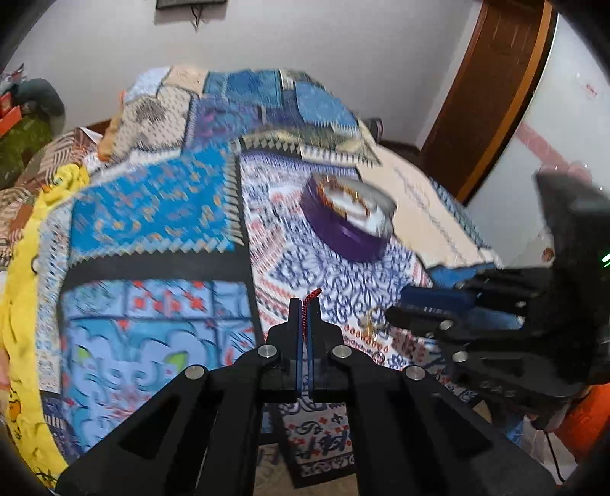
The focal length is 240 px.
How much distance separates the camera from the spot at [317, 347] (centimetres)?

8.4

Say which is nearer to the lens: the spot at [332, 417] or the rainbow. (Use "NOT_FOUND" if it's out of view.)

NOT_FOUND

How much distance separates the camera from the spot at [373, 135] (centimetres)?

149.5

